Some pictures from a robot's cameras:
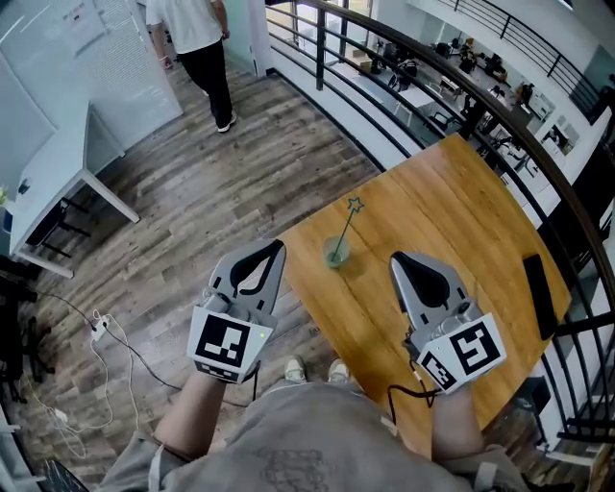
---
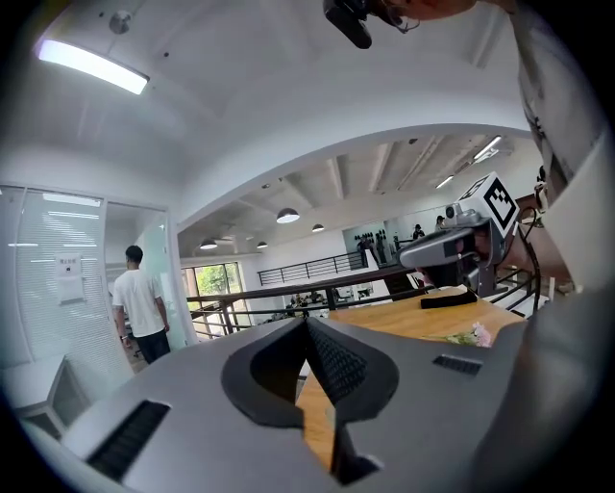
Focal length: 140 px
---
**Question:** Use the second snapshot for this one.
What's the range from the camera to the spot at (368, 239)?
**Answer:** Roughly 6.64 m.

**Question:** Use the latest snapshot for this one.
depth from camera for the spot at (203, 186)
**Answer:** Roughly 1.49 m.

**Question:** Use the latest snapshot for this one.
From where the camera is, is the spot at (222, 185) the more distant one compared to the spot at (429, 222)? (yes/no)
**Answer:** No.

